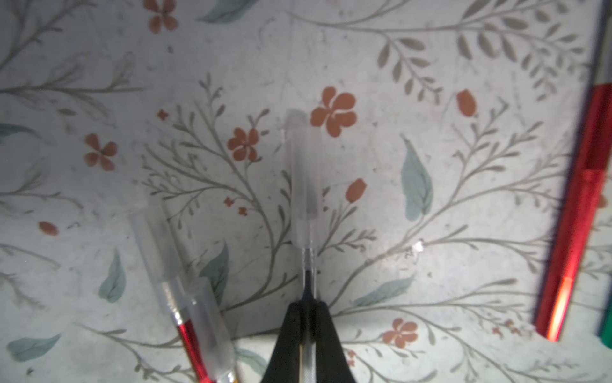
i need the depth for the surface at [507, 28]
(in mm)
72 millimeters
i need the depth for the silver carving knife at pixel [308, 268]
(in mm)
91 millimeters
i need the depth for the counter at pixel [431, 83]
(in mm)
76 millimeters
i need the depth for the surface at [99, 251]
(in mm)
93 millimeters
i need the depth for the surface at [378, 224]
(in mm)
87 millimeters
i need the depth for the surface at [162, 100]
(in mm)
80 millimeters
